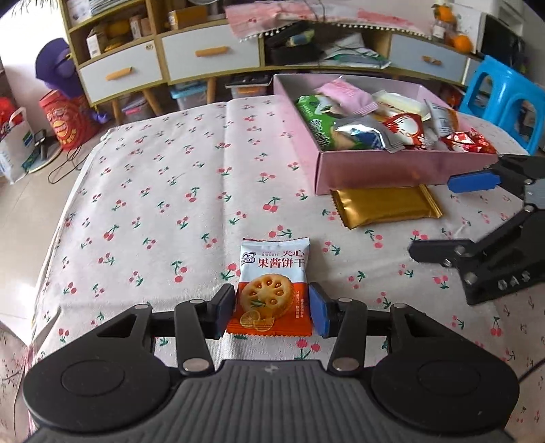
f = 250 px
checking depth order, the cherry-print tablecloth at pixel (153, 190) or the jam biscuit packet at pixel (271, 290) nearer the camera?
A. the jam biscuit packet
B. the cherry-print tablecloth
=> A.
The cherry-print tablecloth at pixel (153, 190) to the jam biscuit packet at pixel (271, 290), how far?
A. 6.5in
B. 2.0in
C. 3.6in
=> A.
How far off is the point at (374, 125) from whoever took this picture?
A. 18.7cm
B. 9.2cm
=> A.
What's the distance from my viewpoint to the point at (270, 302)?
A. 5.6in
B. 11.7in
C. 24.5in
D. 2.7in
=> A.
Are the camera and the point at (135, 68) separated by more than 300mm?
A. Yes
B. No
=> A.
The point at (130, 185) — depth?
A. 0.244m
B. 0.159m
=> A.
